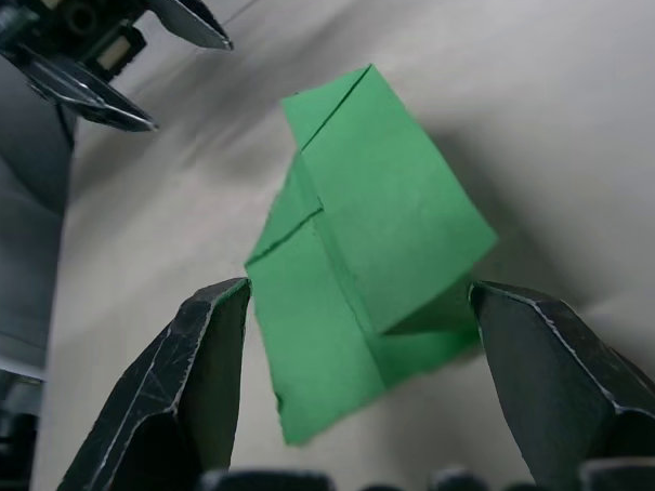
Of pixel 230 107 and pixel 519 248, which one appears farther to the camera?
pixel 230 107

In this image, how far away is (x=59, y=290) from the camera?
0.25 meters

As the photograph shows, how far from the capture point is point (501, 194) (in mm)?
125

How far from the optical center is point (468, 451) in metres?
0.10

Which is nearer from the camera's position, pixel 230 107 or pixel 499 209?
pixel 499 209

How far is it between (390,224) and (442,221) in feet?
0.04

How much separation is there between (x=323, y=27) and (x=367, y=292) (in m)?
0.18

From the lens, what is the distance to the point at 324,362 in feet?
0.43

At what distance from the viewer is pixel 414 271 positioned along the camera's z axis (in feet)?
0.31

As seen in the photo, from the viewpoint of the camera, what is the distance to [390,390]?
11.5 cm

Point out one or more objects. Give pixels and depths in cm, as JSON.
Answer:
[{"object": "paper", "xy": [323, 354], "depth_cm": 13.2}]

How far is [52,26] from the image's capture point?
0.561 ft

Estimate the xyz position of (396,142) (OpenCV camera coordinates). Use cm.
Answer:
(1.9, -2.8, 11.4)

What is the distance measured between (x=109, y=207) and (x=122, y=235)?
0.04m

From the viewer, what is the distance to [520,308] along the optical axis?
80 millimetres

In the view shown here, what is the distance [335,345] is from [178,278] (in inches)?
3.71

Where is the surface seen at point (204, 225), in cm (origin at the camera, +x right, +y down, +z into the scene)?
(-5.8, -0.9, 20.1)

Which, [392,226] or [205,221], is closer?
[392,226]
